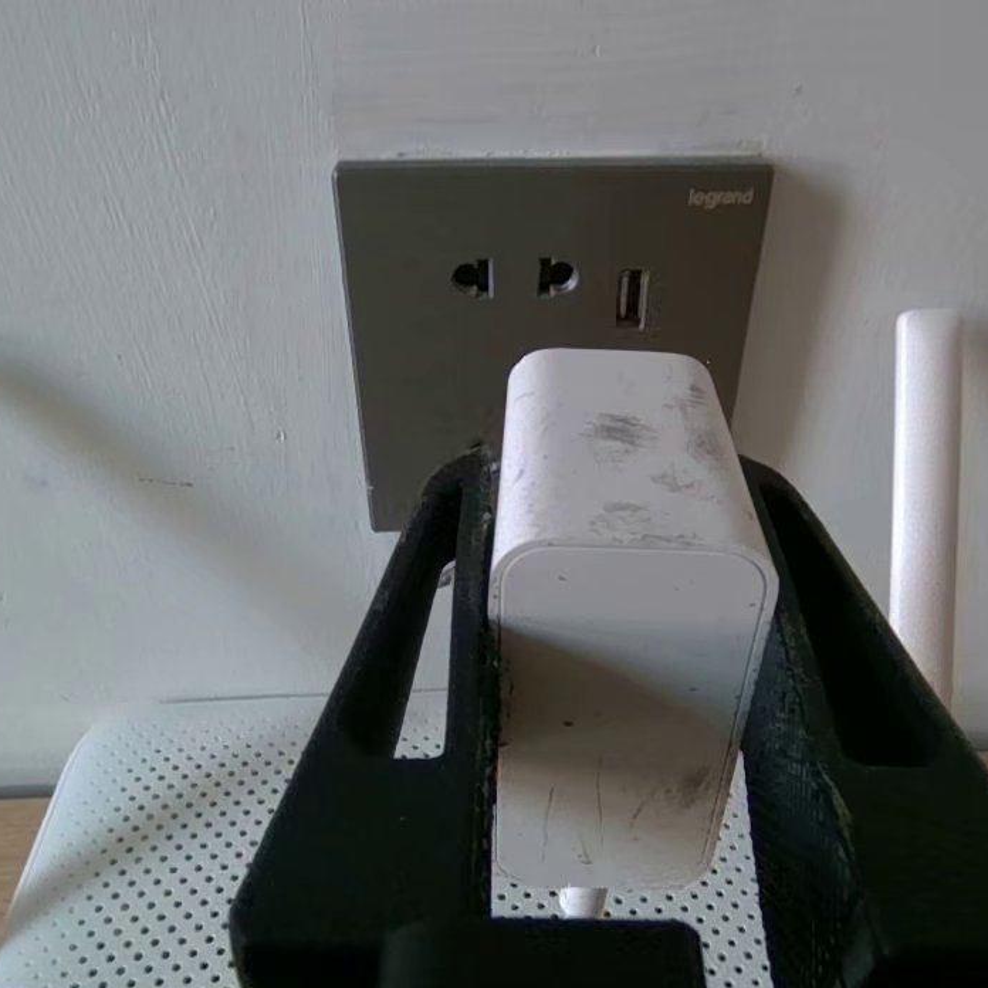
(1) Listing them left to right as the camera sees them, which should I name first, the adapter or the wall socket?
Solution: the wall socket
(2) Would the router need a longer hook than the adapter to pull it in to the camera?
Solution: yes
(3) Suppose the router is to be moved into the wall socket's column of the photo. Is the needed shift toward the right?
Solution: yes
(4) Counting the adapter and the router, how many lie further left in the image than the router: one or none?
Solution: none
